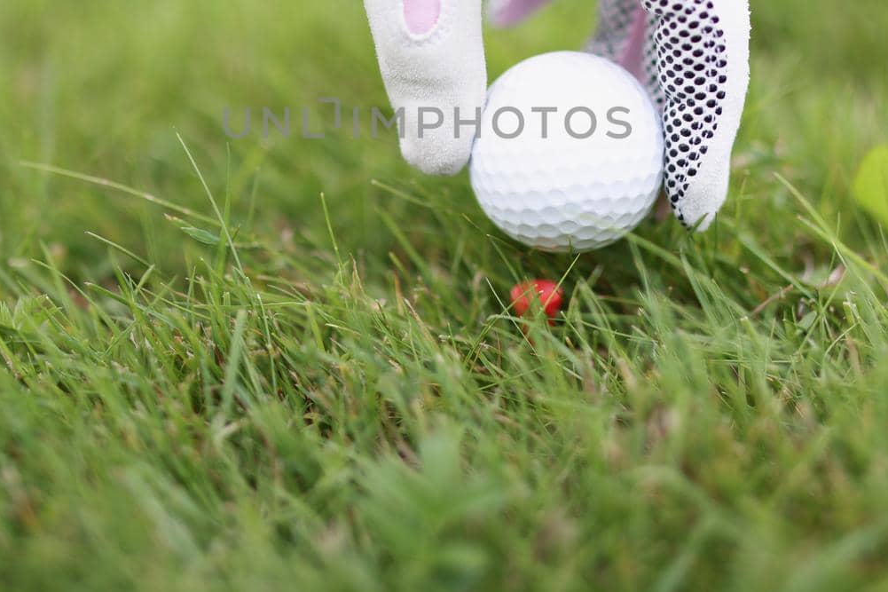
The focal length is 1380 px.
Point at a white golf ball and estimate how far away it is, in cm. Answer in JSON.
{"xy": [568, 152], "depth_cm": 29.9}
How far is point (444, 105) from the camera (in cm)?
29.2
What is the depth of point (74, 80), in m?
0.442
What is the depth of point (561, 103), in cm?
30.3
